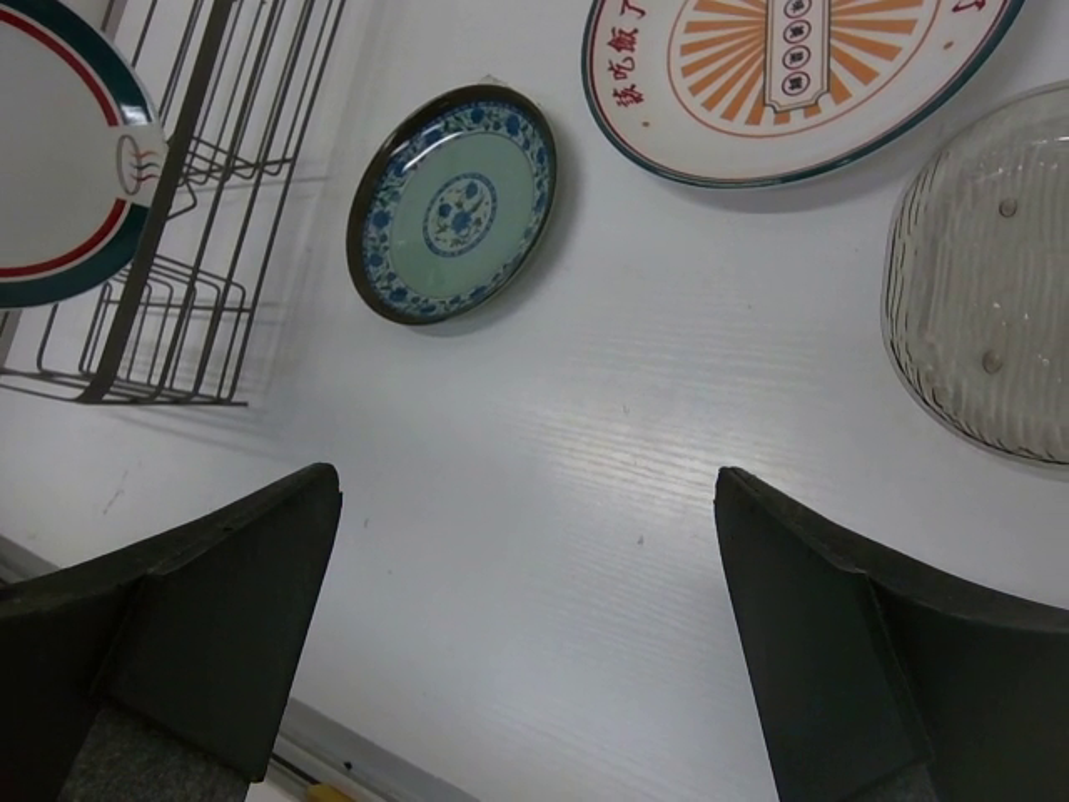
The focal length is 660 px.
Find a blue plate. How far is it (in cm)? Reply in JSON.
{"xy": [455, 196], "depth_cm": 39.6}
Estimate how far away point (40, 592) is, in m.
0.08
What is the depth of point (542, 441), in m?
0.33
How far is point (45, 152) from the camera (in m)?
0.38
